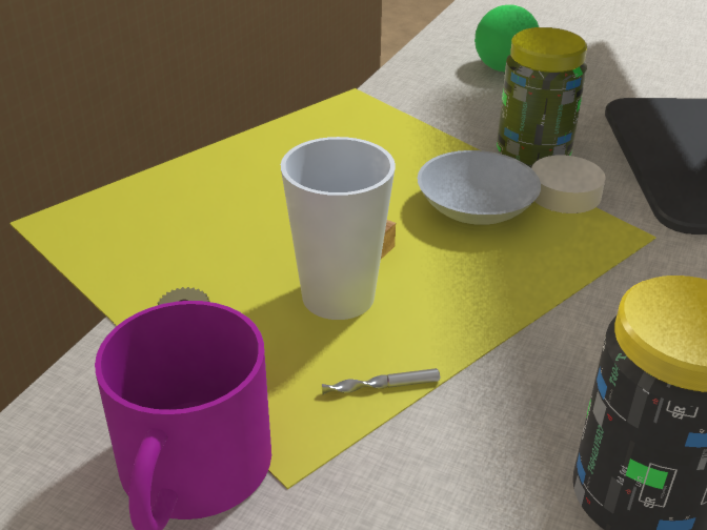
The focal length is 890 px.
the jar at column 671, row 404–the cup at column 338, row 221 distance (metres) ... 0.23
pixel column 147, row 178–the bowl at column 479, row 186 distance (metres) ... 0.28
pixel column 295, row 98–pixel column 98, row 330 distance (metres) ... 1.02
